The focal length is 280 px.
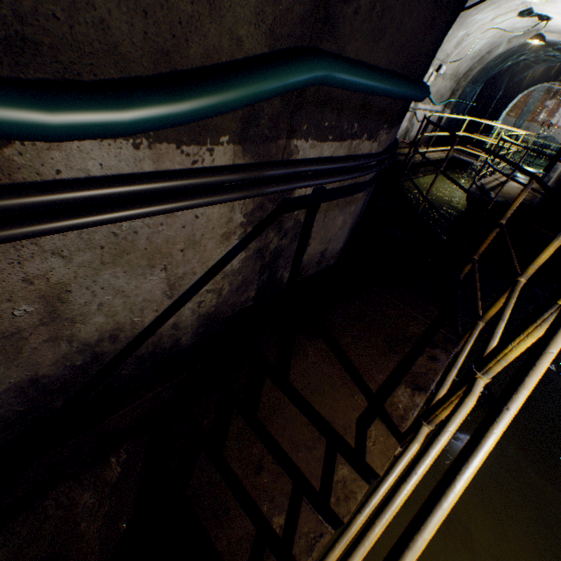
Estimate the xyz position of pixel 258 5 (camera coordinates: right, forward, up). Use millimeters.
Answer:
(-83, 1040, 1019)

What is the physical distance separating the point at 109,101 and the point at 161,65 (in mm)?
273

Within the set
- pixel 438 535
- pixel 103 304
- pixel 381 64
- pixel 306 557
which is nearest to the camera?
pixel 103 304

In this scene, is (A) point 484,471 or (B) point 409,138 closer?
(A) point 484,471

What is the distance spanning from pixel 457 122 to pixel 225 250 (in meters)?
16.0

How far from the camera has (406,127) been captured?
392 inches

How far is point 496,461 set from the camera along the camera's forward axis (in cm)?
274

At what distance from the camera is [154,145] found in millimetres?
1093

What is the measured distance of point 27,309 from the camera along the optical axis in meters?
1.12

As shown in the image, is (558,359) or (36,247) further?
(558,359)

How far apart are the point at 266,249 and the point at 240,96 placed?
1101 millimetres

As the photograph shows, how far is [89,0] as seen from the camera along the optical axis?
0.75 meters

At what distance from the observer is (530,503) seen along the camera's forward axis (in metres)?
2.51

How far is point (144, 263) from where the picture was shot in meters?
1.38

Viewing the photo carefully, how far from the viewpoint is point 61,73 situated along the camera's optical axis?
0.80 meters

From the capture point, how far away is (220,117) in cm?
121

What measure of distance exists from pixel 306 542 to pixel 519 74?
67.5ft

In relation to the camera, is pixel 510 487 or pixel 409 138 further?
pixel 409 138

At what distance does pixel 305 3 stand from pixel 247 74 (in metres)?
0.44

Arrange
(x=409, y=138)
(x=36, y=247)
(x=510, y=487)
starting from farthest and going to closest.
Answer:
1. (x=409, y=138)
2. (x=510, y=487)
3. (x=36, y=247)

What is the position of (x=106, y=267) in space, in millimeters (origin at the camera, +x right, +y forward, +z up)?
(-779, 1256, 57)

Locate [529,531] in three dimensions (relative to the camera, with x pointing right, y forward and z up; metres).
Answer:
(2.08, 2.33, -2.09)

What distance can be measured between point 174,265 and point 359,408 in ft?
4.73
